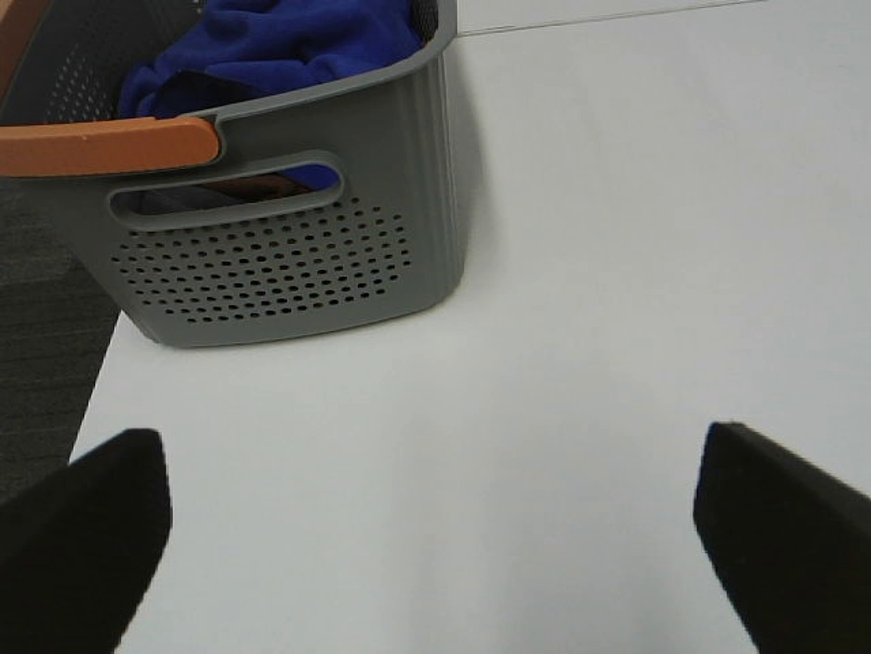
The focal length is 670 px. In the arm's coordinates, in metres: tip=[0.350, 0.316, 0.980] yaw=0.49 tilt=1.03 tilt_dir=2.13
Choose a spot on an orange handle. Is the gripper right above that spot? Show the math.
Orange handle: at (108, 145)
Spot straight below the gripper: below the image
Error right in the image: about -0.155 m
Error up in the image: about 0.197 m
Image right, in the arm's axes = (cos(yaw), sin(yaw)) = (cos(0.49), sin(0.49)) = (0.882, 0.471)
Image up, in the arm's axes = (-sin(yaw), cos(yaw)) = (-0.471, 0.882)
Move = error right * image right + error up * image up = -0.155 * (0.882, 0.471) + 0.197 * (-0.471, 0.882) = (-0.229, 0.101) m
New position = tip + move = (0.350, 0.316) + (-0.229, 0.101) = (0.121, 0.417) m
Length of the move = sqrt((-0.229)^2 + 0.101^2) = 0.250 m
Lined up (within 0.02 m)? 0.250 >= 0.02, so no
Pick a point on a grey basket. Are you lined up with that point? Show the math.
Grey basket: at (293, 260)
Spot straight below the gripper: below the image
Error right in the image: about -0.097 m
Error up in the image: about 0.211 m
Image right, in the arm's axes = (cos(yaw), sin(yaw)) = (cos(0.49), sin(0.49)) = (0.882, 0.471)
Image up, in the arm's axes = (-sin(yaw), cos(yaw)) = (-0.471, 0.882)
Move = error right * image right + error up * image up = -0.097 * (0.882, 0.471) + 0.211 * (-0.471, 0.882) = (-0.185, 0.140) m
New position = tip + move = (0.350, 0.316) + (-0.185, 0.140) = (0.165, 0.456) m
Length of the move = sqrt((-0.185)^2 + 0.140^2) = 0.232 m
Lined up (within 0.02 m)? 0.232 >= 0.02, so no
